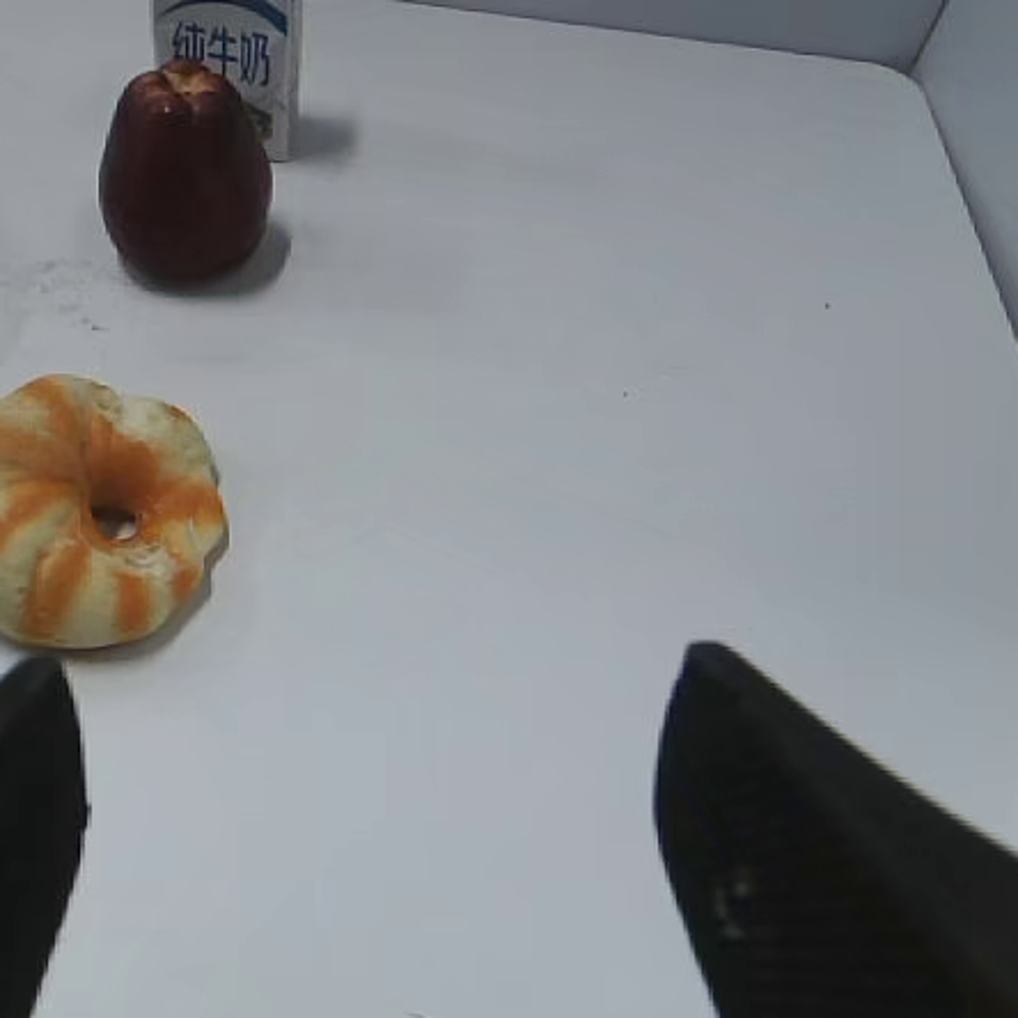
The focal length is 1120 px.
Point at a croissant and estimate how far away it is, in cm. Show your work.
Location: (67, 507)
Endpoints: (26, 384), (114, 648)
Span in the image = √((114 − 26)² + (648 − 384)²) = 278 px
Physical span ≈ 9.6 cm
Distance from the camera = focal length × physical span / span in the image = 1120 × 9.6 / 278 = 38.7 cm
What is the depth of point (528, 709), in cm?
39.1
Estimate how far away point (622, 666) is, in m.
0.40
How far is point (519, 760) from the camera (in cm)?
37.8
